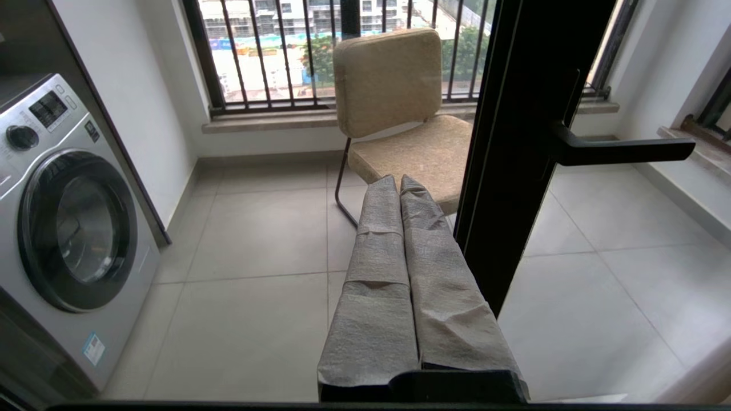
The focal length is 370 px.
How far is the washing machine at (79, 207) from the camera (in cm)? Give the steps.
Real span ≈ 82.3 cm
Endpoints: (79, 99), (79, 367)
Span in pixels = 367 - 99 = 268 px
Distance = focal length * real span / span in pixels = 370 * 82.3 / 268 = 113.6 cm
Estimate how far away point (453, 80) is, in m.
2.167
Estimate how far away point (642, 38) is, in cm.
198.3
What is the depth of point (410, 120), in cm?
175.6
